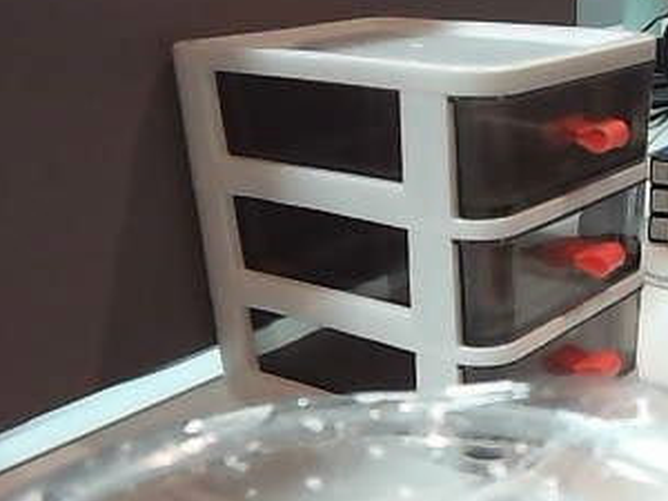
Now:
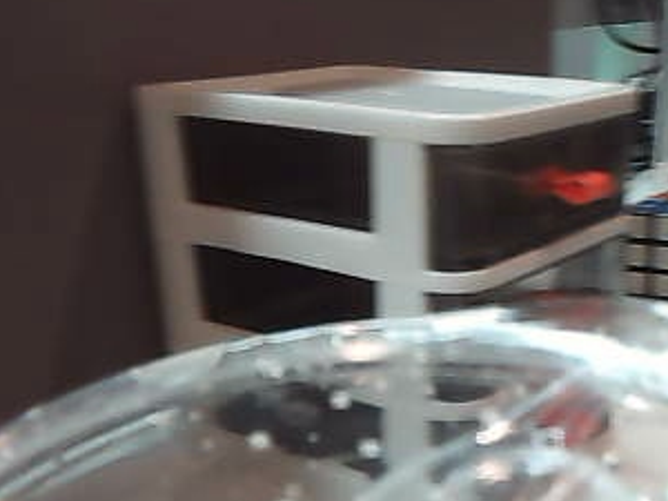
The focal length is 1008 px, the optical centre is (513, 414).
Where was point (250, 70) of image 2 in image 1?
[284, 24]
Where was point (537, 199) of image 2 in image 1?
[560, 147]
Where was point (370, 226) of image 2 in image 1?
[399, 175]
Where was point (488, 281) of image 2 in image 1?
[514, 227]
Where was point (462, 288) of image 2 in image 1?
[489, 235]
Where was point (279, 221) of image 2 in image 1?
[313, 172]
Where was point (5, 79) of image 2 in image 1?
[52, 38]
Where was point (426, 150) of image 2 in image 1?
[451, 102]
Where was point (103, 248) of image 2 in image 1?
[147, 200]
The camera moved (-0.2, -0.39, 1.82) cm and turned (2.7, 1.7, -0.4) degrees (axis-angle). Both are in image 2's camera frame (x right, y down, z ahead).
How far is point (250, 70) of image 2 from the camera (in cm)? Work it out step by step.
Same point in image 1: (284, 24)
Lens distortion: small
Without the rotation = (284, 24) rotated by (-2.7, -1.7, 0.4) degrees = (259, 73)
Parallax in x = 259 − 250 = 9 px, too small to triangulate
Estimated depth ≈ 44.1 cm
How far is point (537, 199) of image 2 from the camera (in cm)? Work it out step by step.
Same point in image 1: (560, 147)
Lens distortion: small
Without the rotation = (560, 147) rotated by (-2.7, -1.7, 0.4) degrees = (531, 198)
Parallax in x = 531 − 537 = -6 px, too small to triangulate
Estimated depth ≈ 36.6 cm
